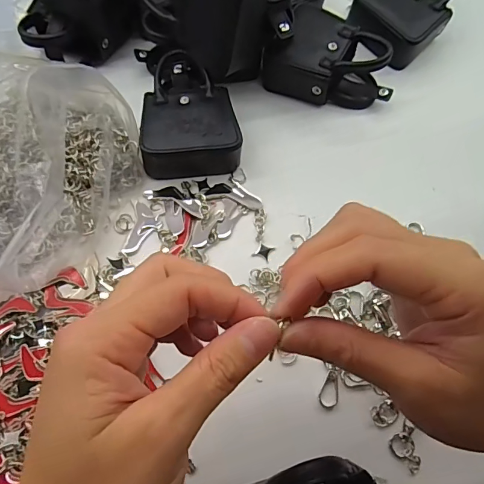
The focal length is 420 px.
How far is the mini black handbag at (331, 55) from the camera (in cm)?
36.2
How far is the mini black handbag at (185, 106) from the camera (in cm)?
33.7
